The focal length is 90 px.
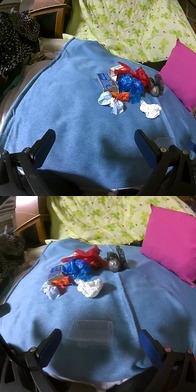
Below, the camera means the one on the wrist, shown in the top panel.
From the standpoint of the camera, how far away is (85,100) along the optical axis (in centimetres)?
27.1

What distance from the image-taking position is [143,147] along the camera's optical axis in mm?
79

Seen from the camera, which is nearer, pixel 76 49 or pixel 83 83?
pixel 83 83

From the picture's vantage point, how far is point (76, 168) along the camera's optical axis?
0.147 m

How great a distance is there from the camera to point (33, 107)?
8.49 inches

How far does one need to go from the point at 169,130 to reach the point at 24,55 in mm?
674

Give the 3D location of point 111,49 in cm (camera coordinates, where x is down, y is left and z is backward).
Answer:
(-45.6, -13.2, -77.6)

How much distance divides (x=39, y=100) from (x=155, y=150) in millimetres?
288

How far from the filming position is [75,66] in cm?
41.1

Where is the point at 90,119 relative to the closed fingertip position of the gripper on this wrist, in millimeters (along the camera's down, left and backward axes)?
(10, 15, -102)

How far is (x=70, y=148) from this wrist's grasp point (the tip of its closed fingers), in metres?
0.095

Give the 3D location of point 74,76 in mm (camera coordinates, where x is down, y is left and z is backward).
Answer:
(-86, 93, -351)

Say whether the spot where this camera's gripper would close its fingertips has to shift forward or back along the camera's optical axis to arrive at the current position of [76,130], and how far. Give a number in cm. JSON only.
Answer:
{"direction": "forward", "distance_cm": 7.3}

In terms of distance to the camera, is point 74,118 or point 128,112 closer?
point 74,118

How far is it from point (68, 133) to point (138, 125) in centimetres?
19.3

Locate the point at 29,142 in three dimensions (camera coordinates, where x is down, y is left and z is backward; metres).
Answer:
(0.100, 0.159, -0.153)

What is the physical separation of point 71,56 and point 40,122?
0.448 m

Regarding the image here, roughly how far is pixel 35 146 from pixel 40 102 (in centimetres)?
20.7

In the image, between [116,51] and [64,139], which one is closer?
[64,139]

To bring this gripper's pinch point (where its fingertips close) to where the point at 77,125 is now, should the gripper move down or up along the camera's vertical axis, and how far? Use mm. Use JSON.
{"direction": "down", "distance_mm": 22}

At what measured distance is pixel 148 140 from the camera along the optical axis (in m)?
0.076

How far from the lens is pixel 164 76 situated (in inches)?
20.70

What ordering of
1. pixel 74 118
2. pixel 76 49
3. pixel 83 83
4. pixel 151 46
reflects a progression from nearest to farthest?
pixel 74 118 → pixel 83 83 → pixel 76 49 → pixel 151 46

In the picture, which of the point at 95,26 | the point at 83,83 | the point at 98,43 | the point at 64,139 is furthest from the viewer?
the point at 95,26

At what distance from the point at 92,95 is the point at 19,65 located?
1.076 ft

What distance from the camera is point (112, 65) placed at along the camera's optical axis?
51.2 cm

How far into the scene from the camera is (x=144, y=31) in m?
0.729
